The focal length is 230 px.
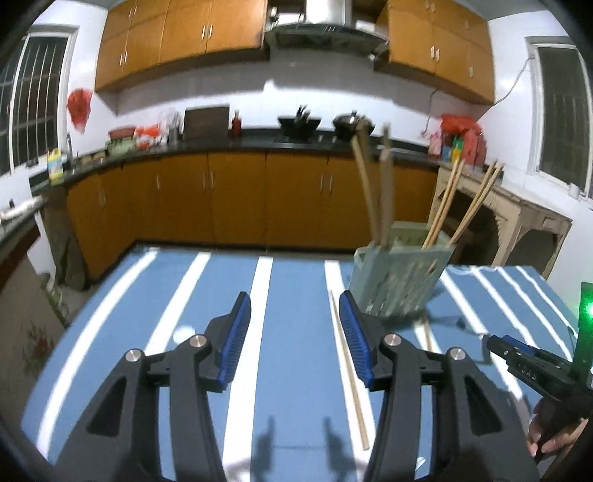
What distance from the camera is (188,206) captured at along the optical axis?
145.1 centimetres

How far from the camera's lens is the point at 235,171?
133.8cm

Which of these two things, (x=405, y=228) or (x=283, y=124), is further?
(x=283, y=124)

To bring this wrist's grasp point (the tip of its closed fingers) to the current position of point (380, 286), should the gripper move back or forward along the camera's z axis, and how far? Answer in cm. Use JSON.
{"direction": "forward", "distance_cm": 13.3}

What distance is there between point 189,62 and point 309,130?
1.15m

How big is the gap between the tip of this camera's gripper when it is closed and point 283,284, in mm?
262

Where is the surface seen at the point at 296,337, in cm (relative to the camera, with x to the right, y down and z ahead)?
(0.1, 13.2, 29.3)

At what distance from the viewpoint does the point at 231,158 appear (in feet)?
4.26

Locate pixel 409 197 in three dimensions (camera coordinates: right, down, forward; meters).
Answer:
(0.780, -0.307, 1.404)

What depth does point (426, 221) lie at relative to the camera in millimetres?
1488

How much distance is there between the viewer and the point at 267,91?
5.113 feet

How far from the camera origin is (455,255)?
112.5 cm

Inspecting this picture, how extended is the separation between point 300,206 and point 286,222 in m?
0.15

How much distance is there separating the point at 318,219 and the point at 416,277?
1.26m

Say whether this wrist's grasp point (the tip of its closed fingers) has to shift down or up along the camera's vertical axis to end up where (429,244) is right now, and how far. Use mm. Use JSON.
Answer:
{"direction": "up", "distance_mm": 30}

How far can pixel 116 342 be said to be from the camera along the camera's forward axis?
229mm

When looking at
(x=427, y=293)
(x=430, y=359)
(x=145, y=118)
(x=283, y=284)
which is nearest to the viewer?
(x=430, y=359)

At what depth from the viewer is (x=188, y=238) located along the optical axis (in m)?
1.58

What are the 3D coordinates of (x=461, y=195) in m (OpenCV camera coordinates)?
(1.240, -0.342, 1.346)

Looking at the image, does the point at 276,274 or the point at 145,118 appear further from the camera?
the point at 145,118

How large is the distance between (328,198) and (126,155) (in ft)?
5.24

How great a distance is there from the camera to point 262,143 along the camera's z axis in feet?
4.39

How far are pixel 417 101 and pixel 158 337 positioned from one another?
2.29 m

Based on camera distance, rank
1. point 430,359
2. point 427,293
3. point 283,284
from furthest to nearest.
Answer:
point 283,284 > point 427,293 > point 430,359

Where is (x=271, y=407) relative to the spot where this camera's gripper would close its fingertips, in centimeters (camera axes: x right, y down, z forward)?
(-2.7, 14.6, 6.9)

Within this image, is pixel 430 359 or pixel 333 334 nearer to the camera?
pixel 430 359

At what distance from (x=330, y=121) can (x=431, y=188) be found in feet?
3.16
